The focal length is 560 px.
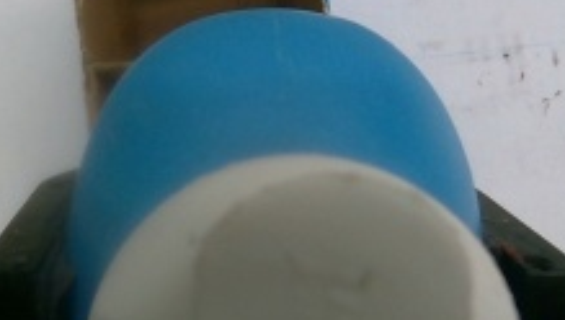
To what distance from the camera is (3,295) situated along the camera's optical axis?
0.067m

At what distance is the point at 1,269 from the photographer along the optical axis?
6.7cm

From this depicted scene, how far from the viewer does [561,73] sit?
0.402 metres

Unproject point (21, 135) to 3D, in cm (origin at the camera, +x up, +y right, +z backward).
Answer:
(1.8, -18.5, -37.7)

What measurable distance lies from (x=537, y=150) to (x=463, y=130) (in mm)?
51

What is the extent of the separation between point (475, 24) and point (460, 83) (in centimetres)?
4.1

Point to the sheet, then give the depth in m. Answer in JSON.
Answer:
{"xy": [21, 94], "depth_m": 0.377}

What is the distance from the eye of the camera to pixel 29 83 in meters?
0.377

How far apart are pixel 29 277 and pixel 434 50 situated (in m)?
0.364

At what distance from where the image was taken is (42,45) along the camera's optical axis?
37.7 cm

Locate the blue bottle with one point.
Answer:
(282, 107)

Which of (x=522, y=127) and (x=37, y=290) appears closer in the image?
(x=37, y=290)

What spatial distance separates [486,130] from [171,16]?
224mm

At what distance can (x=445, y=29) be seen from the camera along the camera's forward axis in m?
0.396

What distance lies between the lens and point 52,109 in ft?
1.238

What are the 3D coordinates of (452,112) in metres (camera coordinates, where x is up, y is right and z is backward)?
(0.032, 0.111, -0.396)

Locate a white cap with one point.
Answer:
(300, 313)

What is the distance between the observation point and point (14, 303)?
67mm
